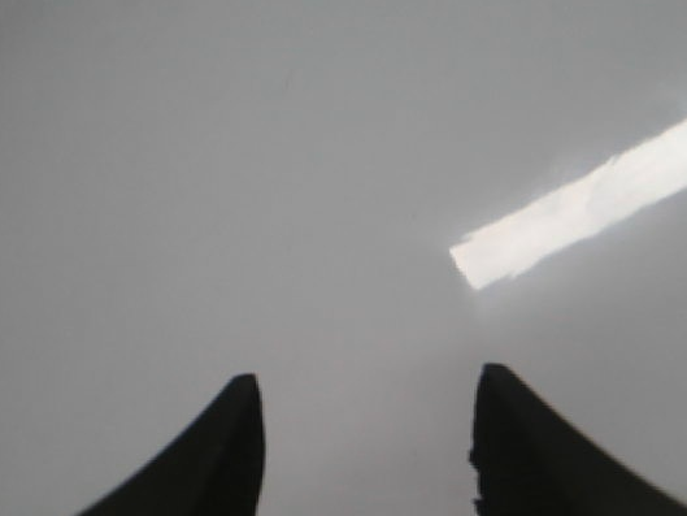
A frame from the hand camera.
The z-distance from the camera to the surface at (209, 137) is 38.8cm.
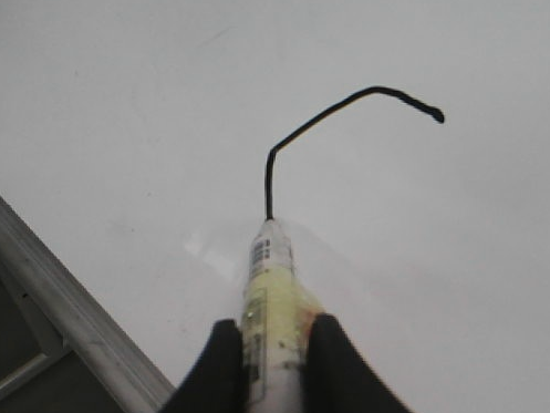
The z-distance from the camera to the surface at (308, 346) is 10.3cm.
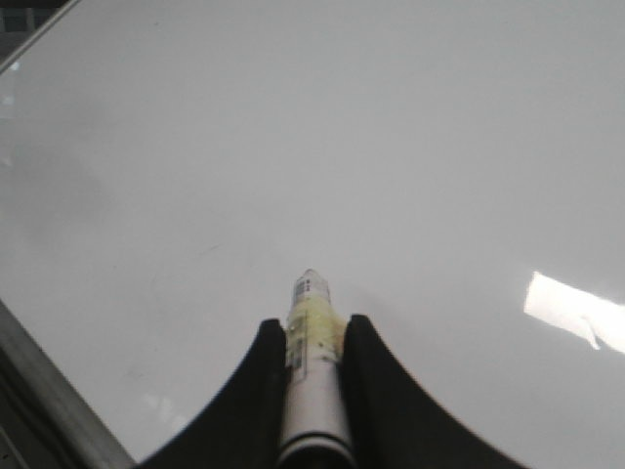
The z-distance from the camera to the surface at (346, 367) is 9.9cm.
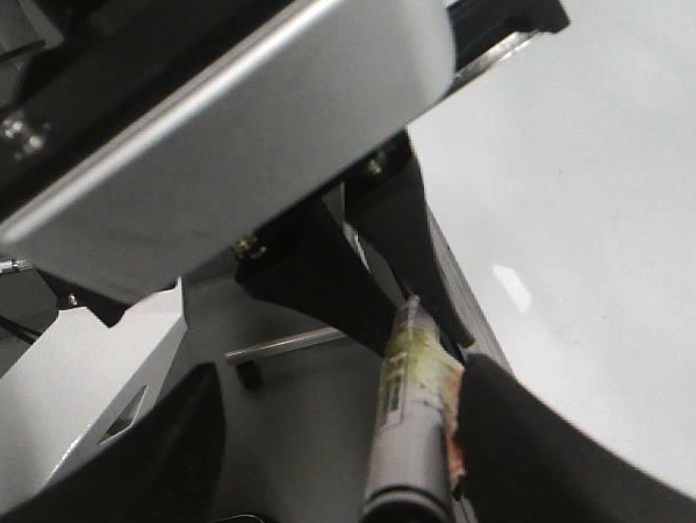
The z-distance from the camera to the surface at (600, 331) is 27.2cm.
